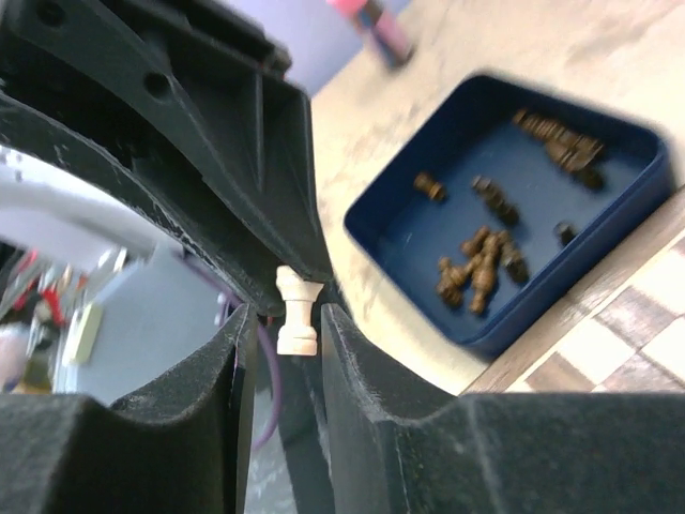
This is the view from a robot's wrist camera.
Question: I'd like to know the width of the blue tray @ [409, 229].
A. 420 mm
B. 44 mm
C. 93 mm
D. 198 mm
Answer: D.

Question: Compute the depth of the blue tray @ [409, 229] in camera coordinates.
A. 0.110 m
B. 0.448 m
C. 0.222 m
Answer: B.

